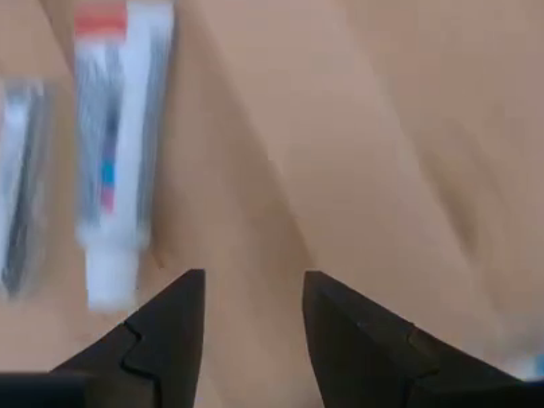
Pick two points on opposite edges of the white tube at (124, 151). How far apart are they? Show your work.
Real span ≈ 10.4 cm
Endpoints: (124, 0), (124, 309)
Span in pixels = 309 − 0 = 309 px
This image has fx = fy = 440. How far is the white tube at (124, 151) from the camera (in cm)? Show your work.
Depth = focal length × real span / span in pixels = 440 × 10.4 / 309 = 14.8 cm
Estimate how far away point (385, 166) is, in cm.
13.7
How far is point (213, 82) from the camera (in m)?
0.15
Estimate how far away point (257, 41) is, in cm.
14.4
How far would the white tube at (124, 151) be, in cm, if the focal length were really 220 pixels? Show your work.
Depth = focal length × real span / span in pixels = 220 × 10.4 / 309 = 7.4 cm
